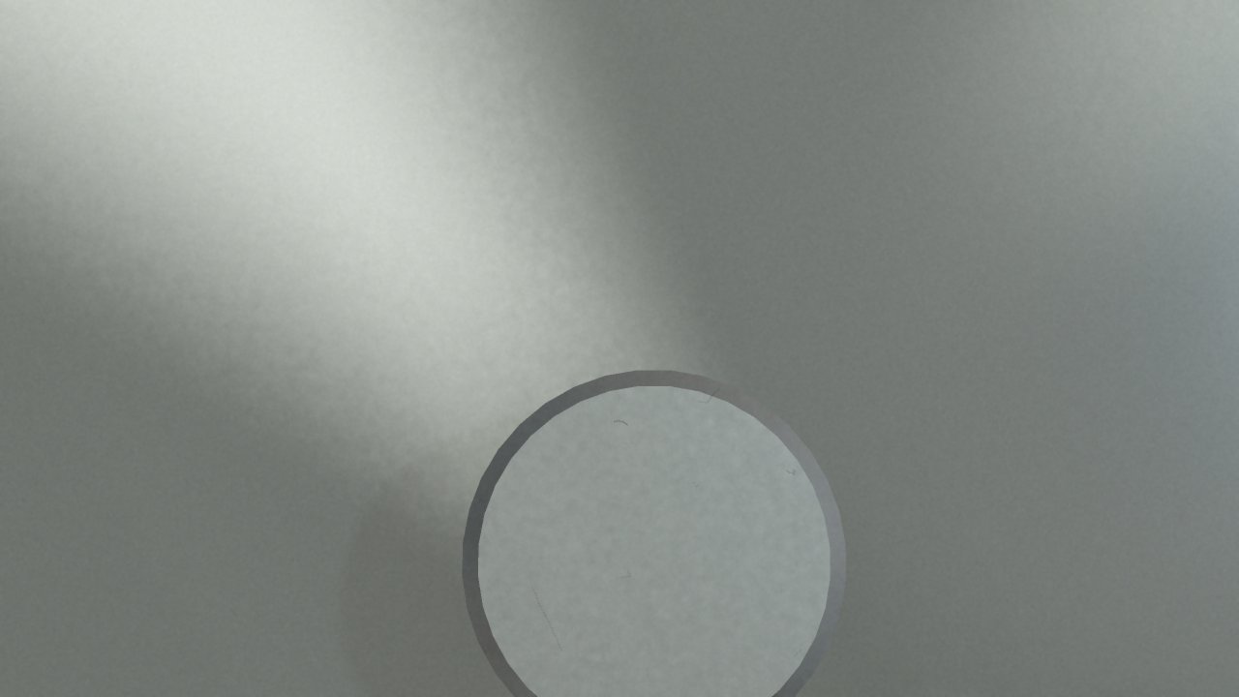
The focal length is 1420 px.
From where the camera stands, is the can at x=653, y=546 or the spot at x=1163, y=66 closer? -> The can at x=653, y=546 is closer.
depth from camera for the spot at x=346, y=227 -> Depth: 0.355 meters.
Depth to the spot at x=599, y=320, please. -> Roughly 0.351 meters.
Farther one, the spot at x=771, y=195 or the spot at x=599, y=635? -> Probably the spot at x=771, y=195.
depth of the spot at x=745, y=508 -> Roughly 0.310 meters from the viewpoint.
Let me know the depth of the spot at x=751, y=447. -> Estimated at 0.312 meters.
